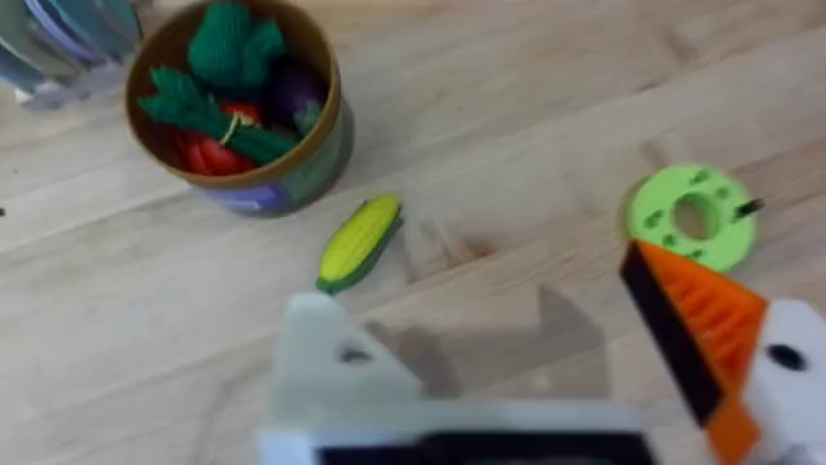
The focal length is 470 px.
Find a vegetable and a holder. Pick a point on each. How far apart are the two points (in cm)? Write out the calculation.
Vegetable: at (362, 239), depth ≈ 34.7 cm
Holder: at (80, 39), depth ≈ 37.4 cm
Difference across the image ≈ 27.7 cm
Depth difference = 37.4 − 34.7 = 2.7 cm
Total distance = √(difference across the image² + depth difference²) = √(27.7² + 2.7²) = 27.8 cm
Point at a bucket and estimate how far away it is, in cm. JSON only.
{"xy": [245, 105], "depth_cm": 34.6}
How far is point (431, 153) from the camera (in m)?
0.395
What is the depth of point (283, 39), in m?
0.345
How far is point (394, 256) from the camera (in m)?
0.374
